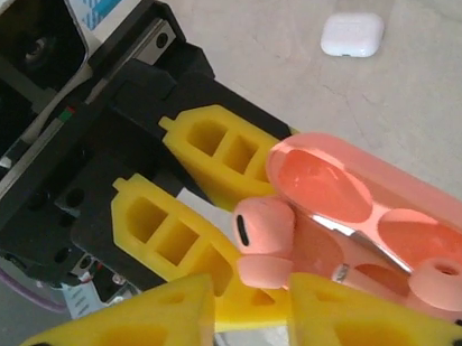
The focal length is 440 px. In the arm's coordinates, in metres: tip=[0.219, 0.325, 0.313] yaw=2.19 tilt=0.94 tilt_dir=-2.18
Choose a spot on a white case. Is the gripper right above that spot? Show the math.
White case: pixel (353, 35)
Where the gripper would land: (269, 298)
Error right in the picture ≈ -0.013 m (as if seen from straight overhead; perspective puts the point's pixel right of the landing spot)
Error up in the picture ≈ 0.249 m
Picture right, in the arm's axes = (cos(yaw), sin(yaw)) = (cos(2.19), sin(2.19)) = (-0.580, 0.814)
Picture up, in the arm's axes = (-sin(yaw), cos(yaw)) = (-0.814, -0.580)
Move = error right × picture right + error up × picture up = -0.013 × (-0.580, 0.814) + 0.249 × (-0.814, -0.580) = (-0.195, -0.155) m
New position = tip + move = (0.219, 0.325) + (-0.195, -0.155) = (0.024, 0.170) m
Length of the move = √((-0.195)² + (-0.155)²) = 0.249 m
Lined up (within 0.02 m)? 0.249 ≥ 0.02, so no
